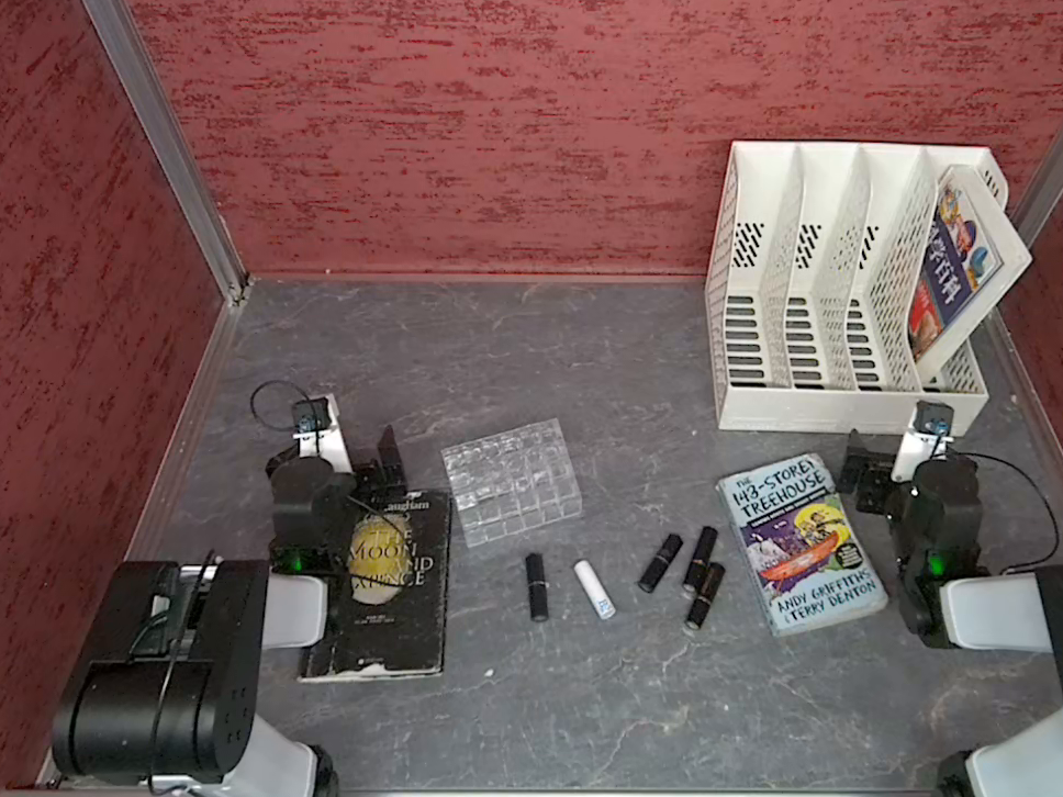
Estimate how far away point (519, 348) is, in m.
1.16
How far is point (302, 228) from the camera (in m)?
1.20
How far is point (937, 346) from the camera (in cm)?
103.4
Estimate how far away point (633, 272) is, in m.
1.27
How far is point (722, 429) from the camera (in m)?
1.05
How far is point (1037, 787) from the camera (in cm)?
58.2
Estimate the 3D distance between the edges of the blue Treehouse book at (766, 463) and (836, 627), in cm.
20.5
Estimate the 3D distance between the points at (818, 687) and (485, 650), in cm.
36.3
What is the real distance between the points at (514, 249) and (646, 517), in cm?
48.2
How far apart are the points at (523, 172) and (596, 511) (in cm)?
48.1
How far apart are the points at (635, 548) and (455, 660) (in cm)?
24.4
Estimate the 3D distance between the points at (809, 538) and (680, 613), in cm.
17.7
